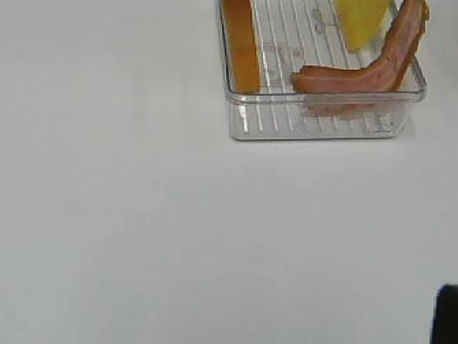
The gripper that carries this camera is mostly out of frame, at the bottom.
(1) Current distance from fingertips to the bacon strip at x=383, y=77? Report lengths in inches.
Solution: 16.4 inches
